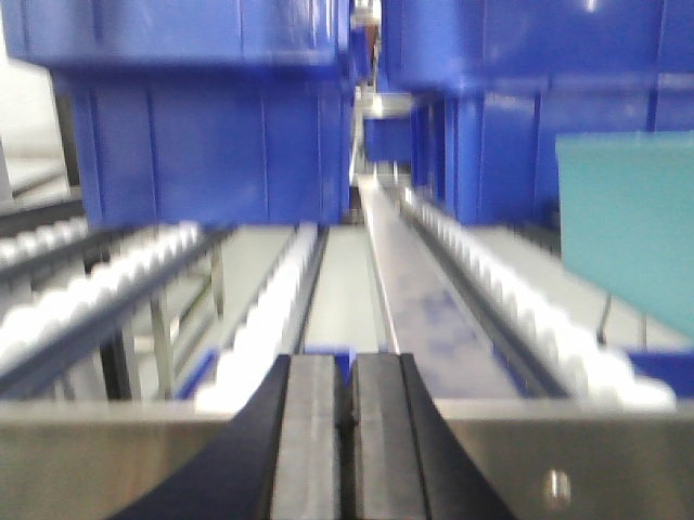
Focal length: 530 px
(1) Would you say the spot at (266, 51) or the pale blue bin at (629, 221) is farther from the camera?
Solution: the spot at (266, 51)
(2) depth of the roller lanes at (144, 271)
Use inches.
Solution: 18.4 in
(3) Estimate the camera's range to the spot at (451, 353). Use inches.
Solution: 10.4 in
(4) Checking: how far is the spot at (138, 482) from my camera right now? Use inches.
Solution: 6.0 in
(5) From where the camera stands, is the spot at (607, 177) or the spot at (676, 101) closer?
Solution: the spot at (607, 177)
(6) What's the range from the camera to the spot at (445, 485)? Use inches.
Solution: 2.8 in
